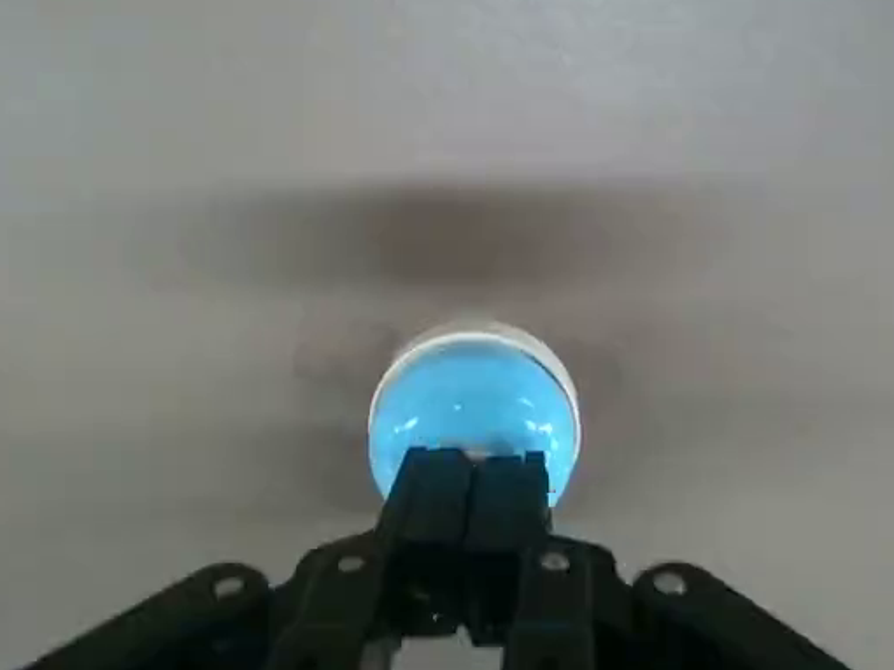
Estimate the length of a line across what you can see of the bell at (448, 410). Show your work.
Real size ≈ 5.9 cm
Endpoints: (370, 407), (578, 416)
Apparent size = √((578 − 370)² + (416 − 407)²) = 208 px
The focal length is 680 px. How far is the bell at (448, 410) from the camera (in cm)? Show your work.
Depth = focal length × real size ÷ apparent size = 680 × 5.9 ÷ 208 = 19.3 cm
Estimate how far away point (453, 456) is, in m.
0.137
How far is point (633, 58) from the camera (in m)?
0.187
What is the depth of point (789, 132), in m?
0.191
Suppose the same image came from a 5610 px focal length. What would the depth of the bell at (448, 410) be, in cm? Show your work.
Depth = focal length × real size ÷ apparent size = 5610 × 5.9 ÷ 208 = 159.1 cm
